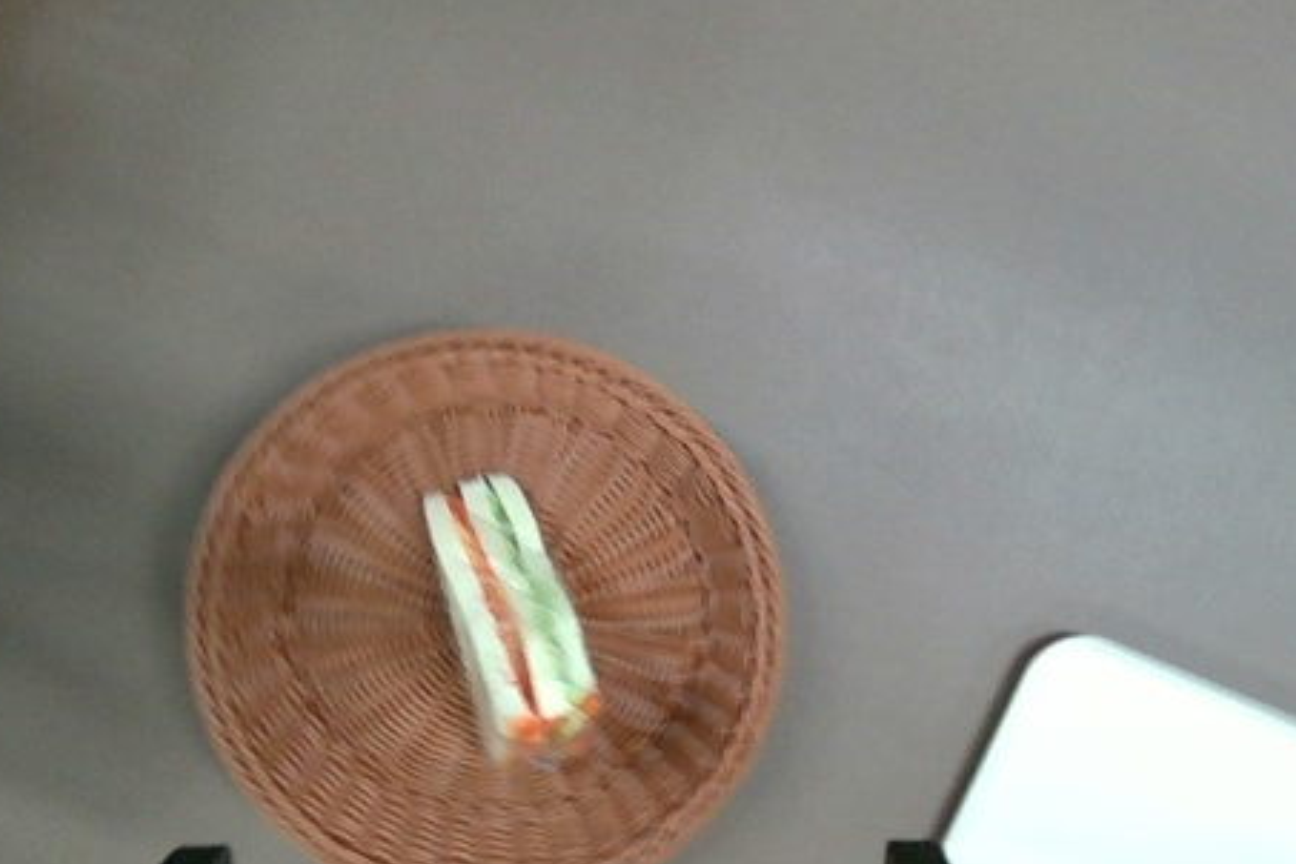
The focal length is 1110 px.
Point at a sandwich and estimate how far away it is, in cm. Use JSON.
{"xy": [513, 610], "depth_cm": 50.7}
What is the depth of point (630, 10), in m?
0.569
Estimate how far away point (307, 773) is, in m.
0.568
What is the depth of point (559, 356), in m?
0.537
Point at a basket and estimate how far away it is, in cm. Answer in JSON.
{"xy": [318, 733], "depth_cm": 58.3}
